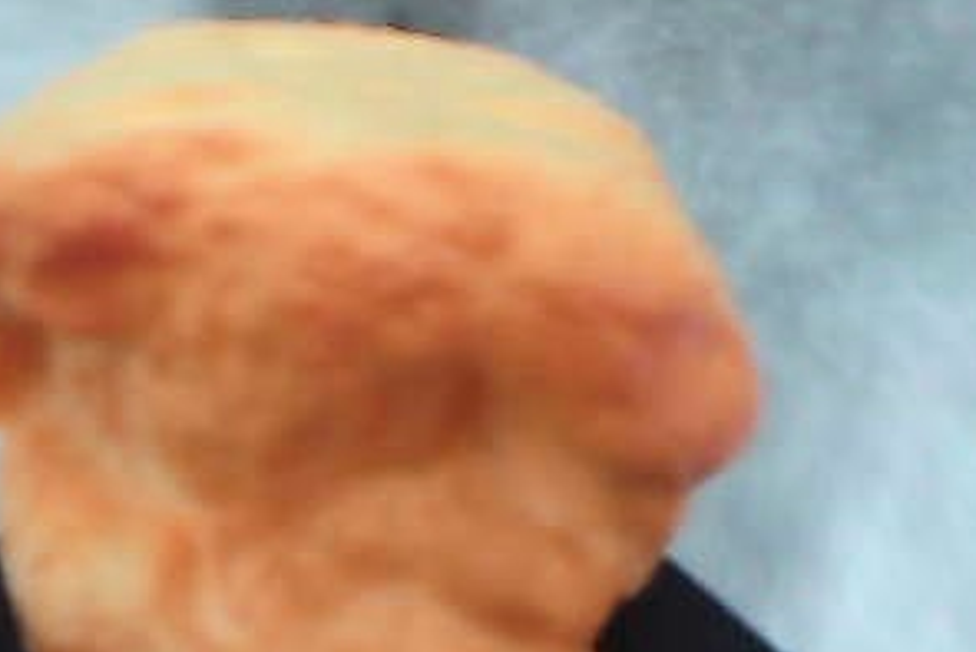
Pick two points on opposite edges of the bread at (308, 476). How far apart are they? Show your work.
Physical size ≈ 4.2 cm
Edges: (15, 606), (726, 291)
Size in pixels = √((726 - 15)² + (606 - 291)²) = 778 px
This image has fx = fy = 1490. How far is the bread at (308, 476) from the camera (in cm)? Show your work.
Distance from the camera = focal length · physical size / size in pixels = 1490 · 4.2 / 778 = 8.0 cm
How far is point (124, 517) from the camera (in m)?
0.08
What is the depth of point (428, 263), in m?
0.08
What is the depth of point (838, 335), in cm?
13.5
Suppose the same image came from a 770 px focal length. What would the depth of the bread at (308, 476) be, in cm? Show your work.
Distance from the camera = focal length · physical size / size in pixels = 770 · 4.2 / 778 = 4.2 cm
